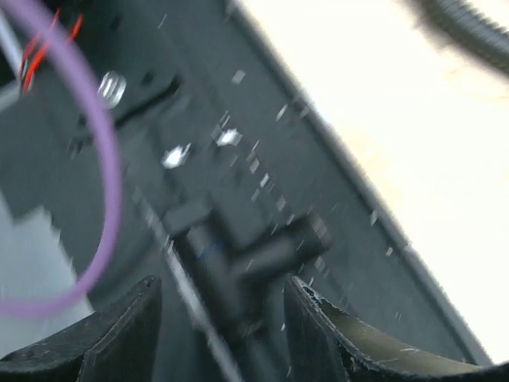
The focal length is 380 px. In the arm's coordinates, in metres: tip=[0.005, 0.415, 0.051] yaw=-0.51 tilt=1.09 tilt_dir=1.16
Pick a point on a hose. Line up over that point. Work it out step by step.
Hose: pixel (76, 63)
Where the gripper would land: (234, 291)
Error right in the picture: about -0.084 m
Error up in the picture: about 0.121 m
Picture right, in the arm's axes = (cos(yaw), sin(yaw)) = (cos(-0.51), sin(-0.51)) = (0.873, -0.488)
Picture up, in the arm's axes = (-sin(yaw), cos(yaw)) = (0.488, 0.873)
Move = error right * picture right + error up * picture up = -0.084 * (0.873, -0.488) + 0.121 * (0.488, 0.873) = (-0.014, 0.147) m
Goal = tip + move = (0.005, 0.415) + (-0.014, 0.147) = (-0.009, 0.562) m
Distance to move = sqrt((-0.014)^2 + 0.147^2) = 0.148 m
Lined up to begin with (within 0.02 m)? 0.148 >= 0.02, so no
